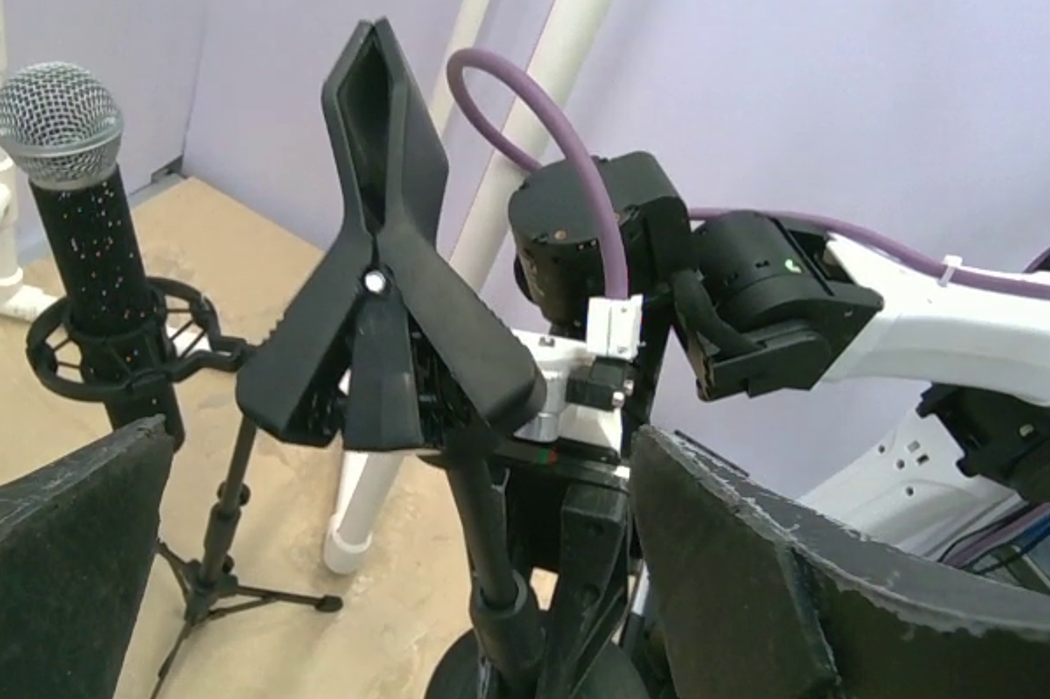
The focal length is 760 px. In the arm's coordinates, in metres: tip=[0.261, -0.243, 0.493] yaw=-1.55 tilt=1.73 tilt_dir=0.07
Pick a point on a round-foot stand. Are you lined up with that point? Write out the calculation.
Round-foot stand: pixel (617, 678)
Spot straight below the gripper: (400, 436)
Offset right in the image ≈ 0.156 m
Offset up in the image ≈ 0.062 m, after correcting for the viewing angle (in raw pixels, the point is below the landing spot)
Image right, in the arm's axes = (cos(yaw), sin(yaw)) = (cos(-1.55), sin(-1.55)) = (0.021, -1.000)
Image up, in the arm's axes = (-sin(yaw), cos(yaw)) = (1.000, 0.021)
Move = offset right × image right + offset up × image up = 0.156 × (0.021, -1.000) + 0.062 × (1.000, 0.021) = (0.065, -0.155) m
Goal = tip + move = (0.261, -0.243) + (0.065, -0.155) = (0.326, -0.398) m
Distance to move = √(0.065² + (-0.155)²) = 0.168 m
Lined up (within 0.02 m)? 0.168 ≥ 0.02, so no
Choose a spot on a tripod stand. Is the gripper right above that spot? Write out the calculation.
Tripod stand: pixel (209, 586)
Spot straight below the gripper: (400, 436)
Offset right in the image ≈ -0.036 m
Offset up in the image ≈ 0.193 m, after correcting for the viewing angle (in raw pixels, the point is below the landing spot)
Image right, in the arm's axes = (cos(yaw), sin(yaw)) = (cos(-1.55), sin(-1.55)) = (0.021, -1.000)
Image up, in the arm's axes = (-sin(yaw), cos(yaw)) = (1.000, 0.021)
Move = offset right × image right + offset up × image up = -0.036 × (0.021, -1.000) + 0.193 × (1.000, 0.021) = (0.192, 0.040) m
Goal = tip + move = (0.261, -0.243) + (0.192, 0.040) = (0.453, -0.203) m
Distance to move = √(0.192² + 0.040²) = 0.196 m
Lined up (within 0.02 m)? 0.196 ≥ 0.02, so no
